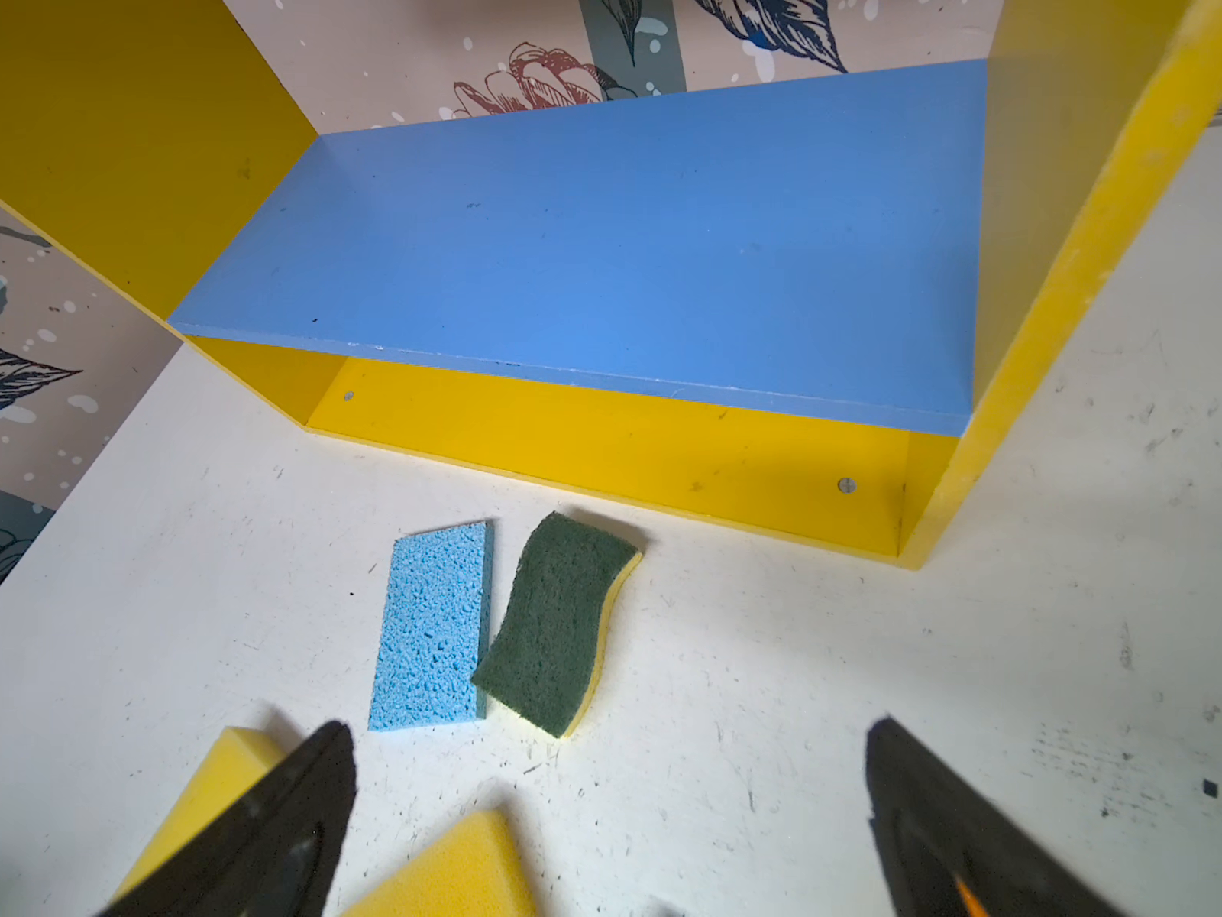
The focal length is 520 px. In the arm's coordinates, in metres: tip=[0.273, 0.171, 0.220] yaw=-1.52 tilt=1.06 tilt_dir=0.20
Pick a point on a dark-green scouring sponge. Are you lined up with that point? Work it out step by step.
Dark-green scouring sponge: pixel (538, 673)
Where the gripper would land if lowered straight down: (718, 791)
Offset right in the image ≈ -0.094 m
Offset up in the image ≈ 0.054 m
Image right, in the arm's axes = (cos(yaw), sin(yaw)) = (cos(-1.52), sin(-1.52)) = (0.051, -0.999)
Image up, in the arm's axes = (-sin(yaw), cos(yaw)) = (0.999, 0.051)
Move = offset right × image right + offset up × image up = -0.094 × (0.051, -0.999) + 0.054 × (0.999, 0.051) = (0.049, 0.097) m
Goal = tip + move = (0.273, 0.171) + (0.049, 0.097) = (0.322, 0.268) m
Length of the move = √(0.049² + 0.097²) = 0.109 m
Lined up (within 0.02 m)? 0.109 ≥ 0.02, so no
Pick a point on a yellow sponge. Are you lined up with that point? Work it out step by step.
Yellow sponge: pixel (462, 880)
Where the gripper would land if lowered straight down: (718, 791)
Offset right in the image ≈ -0.128 m
Offset up in the image ≈ -0.037 m
Image right, in the arm's axes = (cos(yaw), sin(yaw)) = (cos(-1.52), sin(-1.52)) = (0.051, -0.999)
Image up, in the arm's axes = (-sin(yaw), cos(yaw)) = (0.999, 0.051)
Move = offset right × image right + offset up × image up = -0.128 × (0.051, -0.999) + (-0.037) × (0.999, 0.051) = (-0.043, 0.126) m
Goal = tip + move = (0.273, 0.171) + (-0.043, 0.126) = (0.230, 0.297) m
Length of the move = √((-0.043)² + 0.126²) = 0.133 m
Lined up (within 0.02 m)? 0.133 ≥ 0.02, so no
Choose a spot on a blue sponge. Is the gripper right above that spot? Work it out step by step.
Blue sponge: pixel (431, 644)
Where the gripper would land if lowered straight down: (718, 791)
Offset right in the image ≈ -0.174 m
Offset up in the image ≈ 0.076 m
Image right, in the arm's axes = (cos(yaw), sin(yaw)) = (cos(-1.52), sin(-1.52)) = (0.051, -0.999)
Image up, in the arm's axes = (-sin(yaw), cos(yaw)) = (0.999, 0.051)
Move = offset right × image right + offset up × image up = -0.174 × (0.051, -0.999) + 0.076 × (0.999, 0.051) = (0.067, 0.178) m
Goal = tip + move = (0.273, 0.171) + (0.067, 0.178) = (0.340, 0.349) m
Length of the move = √(0.067² + 0.178²) = 0.190 m
Lined up (within 0.02 m)? 0.190 ≥ 0.02, so no
